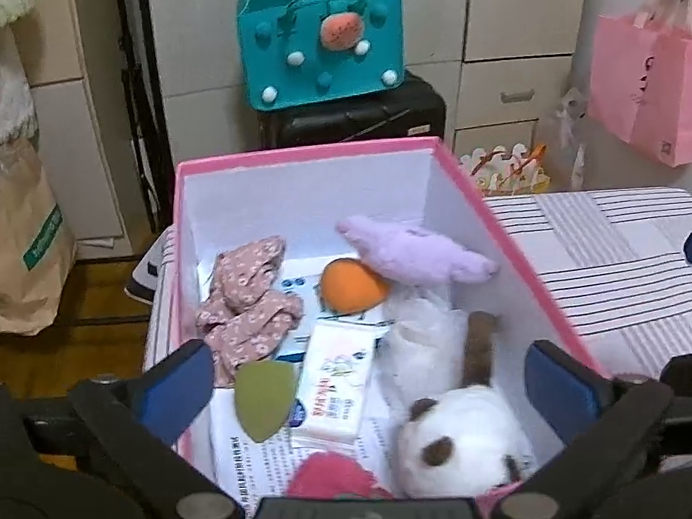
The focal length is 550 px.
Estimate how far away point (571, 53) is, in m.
1.321
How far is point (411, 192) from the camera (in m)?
0.443
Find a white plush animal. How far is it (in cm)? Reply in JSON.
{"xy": [462, 445], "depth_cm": 25.2}
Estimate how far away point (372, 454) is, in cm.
31.7
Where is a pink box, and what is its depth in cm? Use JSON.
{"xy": [293, 194], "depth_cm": 41.7}
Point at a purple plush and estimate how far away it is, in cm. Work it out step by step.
Pixel: (408, 254)
Opposite edges: (341, 236), (489, 278)
Span in the image = √((489 − 341)² + (278 − 236)²) = 154 px
True span ≈ 9.8 cm
Distance from the camera = focal length × true span / span in the image = 550 × 9.8 / 154 = 35.0 cm
